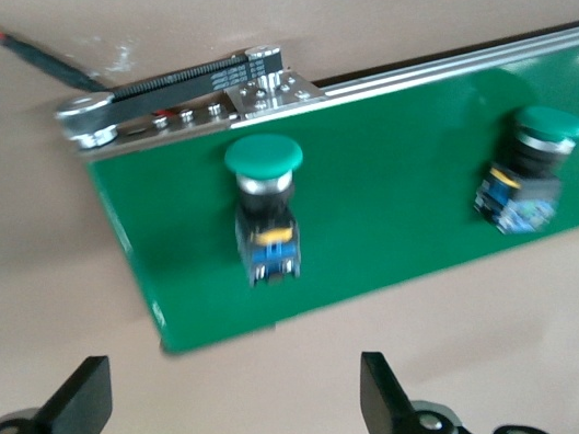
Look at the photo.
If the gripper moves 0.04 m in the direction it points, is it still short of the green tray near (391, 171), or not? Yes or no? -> yes
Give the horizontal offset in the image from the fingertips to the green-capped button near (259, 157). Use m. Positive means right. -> +0.008
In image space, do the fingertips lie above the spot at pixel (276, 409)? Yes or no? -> yes
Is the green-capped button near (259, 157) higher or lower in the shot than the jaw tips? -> higher
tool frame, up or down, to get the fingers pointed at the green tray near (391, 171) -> up
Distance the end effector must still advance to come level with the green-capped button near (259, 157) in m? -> 0.060
